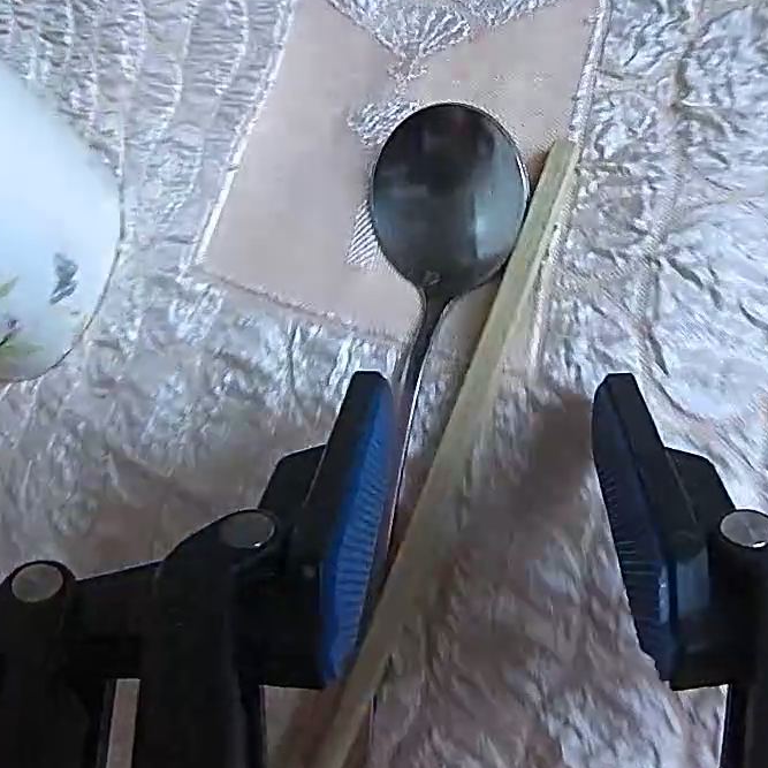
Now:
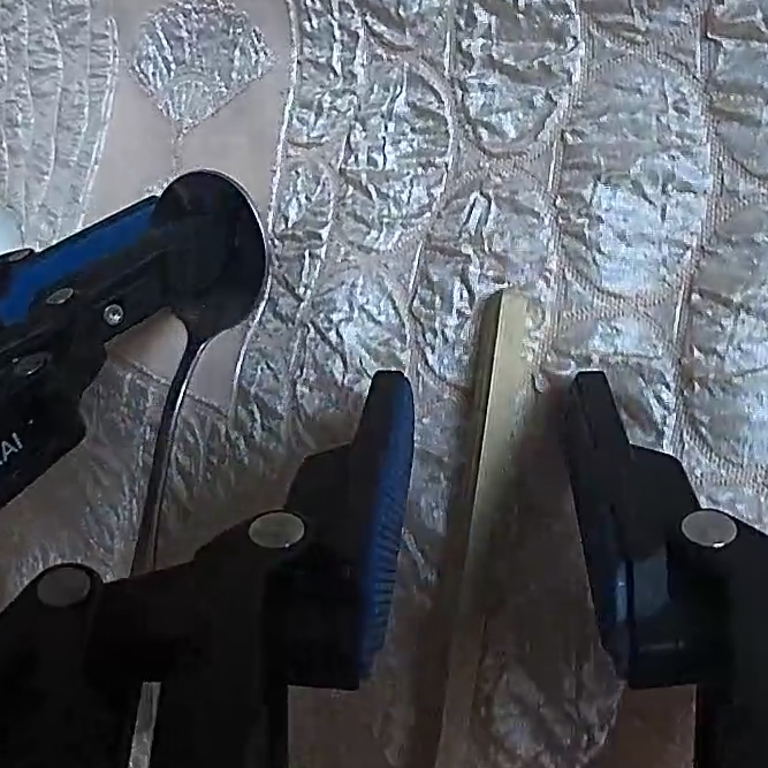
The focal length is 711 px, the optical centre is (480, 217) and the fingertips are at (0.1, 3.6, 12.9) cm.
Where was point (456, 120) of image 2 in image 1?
out of view
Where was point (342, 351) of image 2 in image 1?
[717, 290]
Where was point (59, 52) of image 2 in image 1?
out of view
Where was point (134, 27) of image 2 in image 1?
out of view
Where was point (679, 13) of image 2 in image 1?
out of view
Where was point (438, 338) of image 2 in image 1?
out of view
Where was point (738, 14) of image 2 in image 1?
out of view
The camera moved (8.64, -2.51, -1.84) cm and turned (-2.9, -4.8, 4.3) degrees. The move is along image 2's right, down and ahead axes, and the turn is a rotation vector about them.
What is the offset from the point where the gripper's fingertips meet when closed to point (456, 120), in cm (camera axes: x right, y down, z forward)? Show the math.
In image 1: out of view, so can't triangulate
Depth ≈ 14.9 cm
Right of the camera = (x - centre x) * depth / focal length = (456 - 480) * 14.9 / 711 = -0.5 cm
Down from the camera = (y - centre y) * depth / focal length = (120 - 217) * 14.9 / 711 = -2.0 cm
From the fingertips = (right, down, depth) - fingertips = (-0.5, -2.0, 14.9) - (0.1, 3.6, 12.9) = (-0.6, -5.6, 2.0) cm
If I closed now, would that point be between the fingertips? no
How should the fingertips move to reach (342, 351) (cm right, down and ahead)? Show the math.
In image 1: (717, 290)
Lens distortion: small
With the camera's turn undone = (717, 290) rotated by (2.9, 4.8, -4.3) degrees = (788, 235)
Disparity in x = 788 - 342 = 446 px
Pixels from centre = 788 - 480 = 308 px
Depth = (focal length * move right - pixels from centre * move ahead) / disparity = (711 * 8.64 - 308 * (-1.84)) / 446 = (6143.04 - (-566.72)) / 446 = 6709.76 / 446 = 15.0 cm
Right of the camera = (x - centre x) * depth / focal length = (342 - 480) * 15.0 / 711 = -2.9 cm
Down from the camera = (y - centre y) * depth / focal length = (351 - 217) * 15.0 / 711 = 2.8 cm
From the fingertips = (right, down, depth) - fingertips = (-2.9, 2.8, 15.0) - (0.1, 3.6, 12.9) = (-3.0, -0.8, 2.1) cm
If I closed now, would that point be between the fingertips? no
